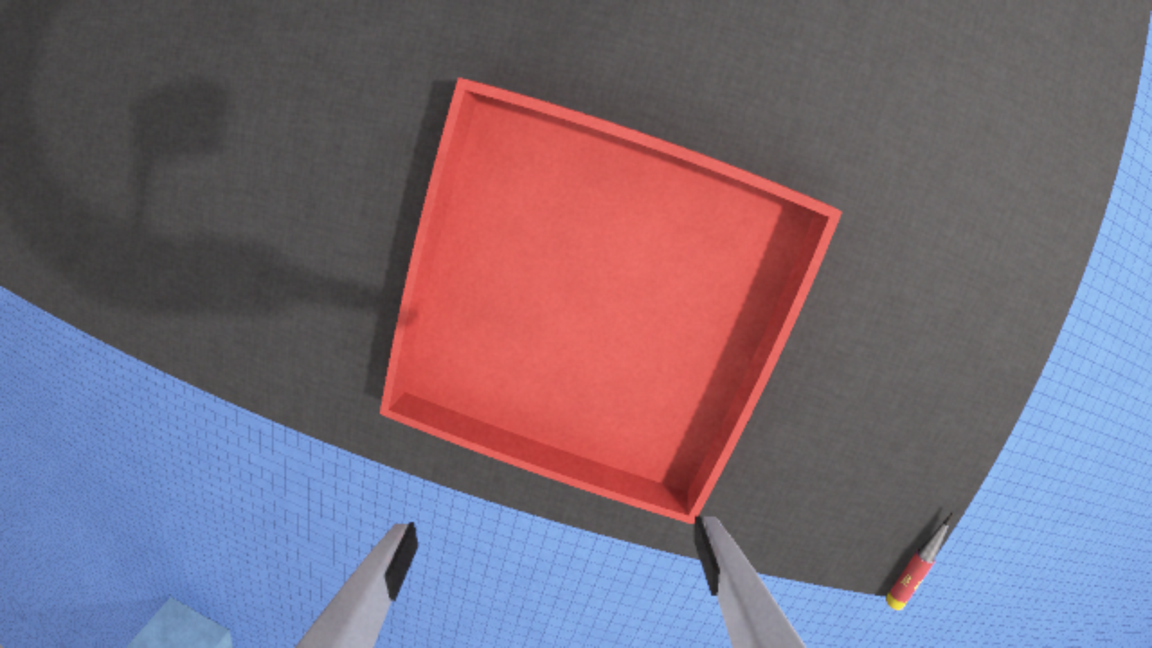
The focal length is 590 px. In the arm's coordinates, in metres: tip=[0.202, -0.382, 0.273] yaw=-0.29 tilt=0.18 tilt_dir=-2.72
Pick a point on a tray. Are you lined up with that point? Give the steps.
Tray: pixel (596, 299)
Where the gripper would land: (610, 313)
Offset right in the picture: about -0.009 m
Offset up in the picture: about 0.009 m
Picture right, in the arm's axes = (cos(yaw), sin(yaw)) = (cos(-0.29), sin(-0.29)) = (0.958, -0.286)
Picture up, in the arm's axes = (-sin(yaw), cos(yaw)) = (0.286, 0.958)
Move = offset right * picture right + offset up * picture up = -0.009 * (0.958, -0.286) + 0.009 * (0.286, 0.958) = (-0.006, 0.011) m
Target = tip + move = (0.202, -0.382) + (-0.006, 0.011) = (0.196, -0.371) m
Distance to move = sqrt((-0.006)^2 + 0.011^2) = 0.013 m
Lined up (within 0.02 m)? 0.013 < 0.02, so yes
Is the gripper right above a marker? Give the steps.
Marker: pixel (917, 569)
Where the gripper would land: (610, 313)
Offset right in the picture: about 0.238 m
Offset up in the picture: about -0.200 m
Picture right, in the arm's axes = (cos(yaw), sin(yaw)) = (cos(-0.29), sin(-0.29)) = (0.958, -0.286)
Picture up, in the arm's axes = (-sin(yaw), cos(yaw)) = (0.286, 0.958)
Move = offset right * picture right + offset up * picture up = 0.238 * (0.958, -0.286) + (-0.200) * (0.286, 0.958) = (0.171, -0.260) m
Target = tip + move = (0.202, -0.382) + (0.171, -0.260) = (0.373, -0.642) m
Distance to move = sqrt(0.171^2 + (-0.260)^2) = 0.311 m
Lined up (within 0.02 m)? 0.311 >= 0.02, so no
